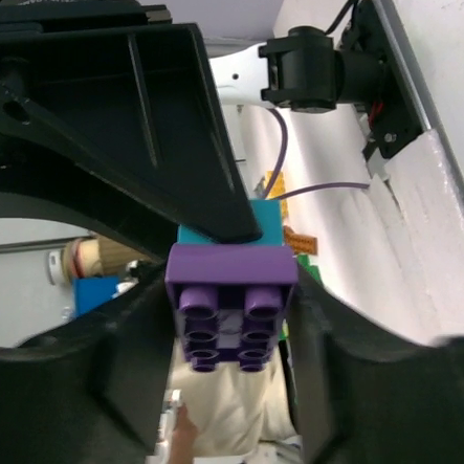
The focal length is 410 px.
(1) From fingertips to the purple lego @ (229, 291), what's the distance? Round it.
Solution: 4 cm from the fingertips.
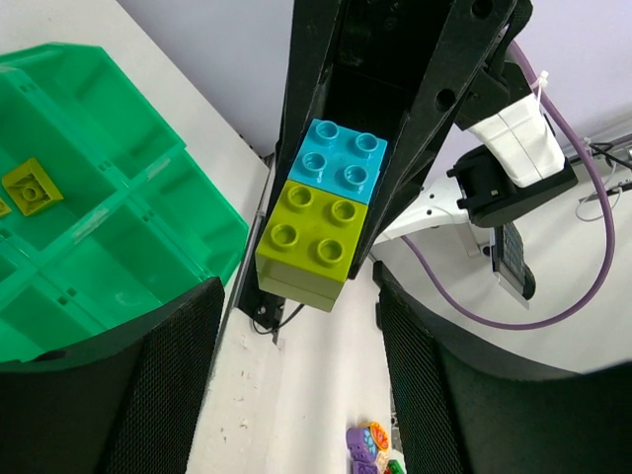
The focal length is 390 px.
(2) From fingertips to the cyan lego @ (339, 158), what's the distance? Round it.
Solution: 5 cm from the fingertips.
